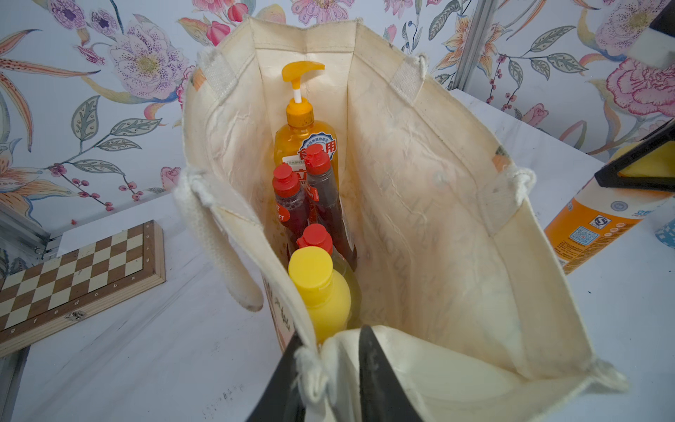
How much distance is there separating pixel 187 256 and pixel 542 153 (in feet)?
2.628

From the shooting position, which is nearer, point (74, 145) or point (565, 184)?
point (74, 145)

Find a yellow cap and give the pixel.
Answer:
[322,289]

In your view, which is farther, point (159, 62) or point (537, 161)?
point (537, 161)

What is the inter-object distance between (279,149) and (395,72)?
165 millimetres

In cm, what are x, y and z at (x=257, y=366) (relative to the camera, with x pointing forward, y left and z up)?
(32.2, 10.4, -20.6)

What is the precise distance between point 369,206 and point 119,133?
1.693ft

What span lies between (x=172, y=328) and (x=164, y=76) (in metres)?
0.420

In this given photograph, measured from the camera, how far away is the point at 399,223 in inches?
9.69

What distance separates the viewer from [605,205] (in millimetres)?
249

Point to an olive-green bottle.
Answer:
[314,236]

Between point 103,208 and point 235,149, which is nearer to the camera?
point 235,149

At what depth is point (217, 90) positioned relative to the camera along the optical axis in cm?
20.6

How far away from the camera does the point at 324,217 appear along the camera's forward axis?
0.304m

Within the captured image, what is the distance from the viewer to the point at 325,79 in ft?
0.964

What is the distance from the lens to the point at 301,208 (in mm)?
280

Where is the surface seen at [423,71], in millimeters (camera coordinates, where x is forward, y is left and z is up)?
(202, -77, 107)

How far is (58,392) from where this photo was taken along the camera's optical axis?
1.028ft

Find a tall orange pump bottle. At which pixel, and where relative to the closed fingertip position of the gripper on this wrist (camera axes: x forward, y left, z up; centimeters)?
(303, 138), offset (20.6, 3.9, 13.0)

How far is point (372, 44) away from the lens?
245 millimetres
